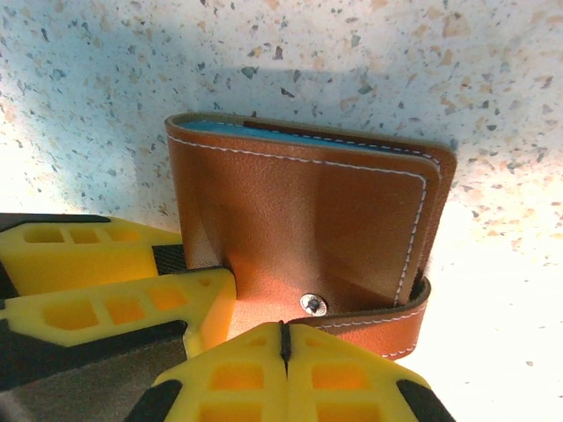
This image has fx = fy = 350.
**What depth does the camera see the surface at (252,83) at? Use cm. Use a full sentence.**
The depth of the surface at (252,83) is 9.6 cm.

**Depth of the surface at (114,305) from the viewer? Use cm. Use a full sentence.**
From the viewpoint of this photo, the surface at (114,305) is 8.5 cm away.

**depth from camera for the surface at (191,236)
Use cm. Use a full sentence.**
The distance from the camera to the surface at (191,236) is 11.1 cm.

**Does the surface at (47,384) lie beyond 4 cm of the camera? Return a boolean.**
True

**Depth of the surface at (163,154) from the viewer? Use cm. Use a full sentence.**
The z-distance from the camera to the surface at (163,154) is 11.9 cm.

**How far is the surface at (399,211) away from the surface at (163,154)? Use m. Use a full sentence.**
The distance separating the surface at (399,211) and the surface at (163,154) is roughly 0.081 m.

